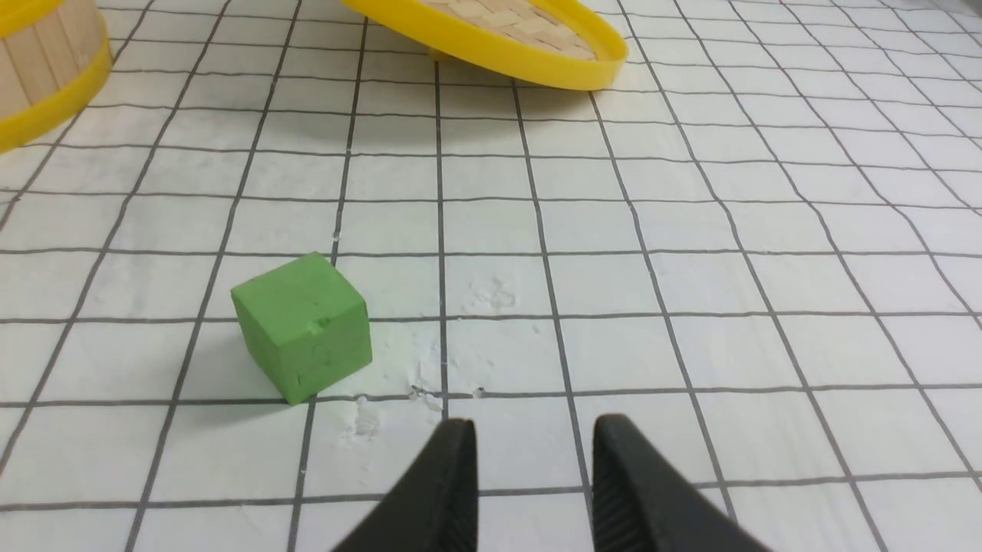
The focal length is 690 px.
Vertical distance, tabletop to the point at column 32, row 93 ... 0.02 m
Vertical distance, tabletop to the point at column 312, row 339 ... 0.03 m
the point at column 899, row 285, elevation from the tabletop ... 0.00 m
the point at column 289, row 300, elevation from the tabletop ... 0.04 m
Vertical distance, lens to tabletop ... 0.21 m
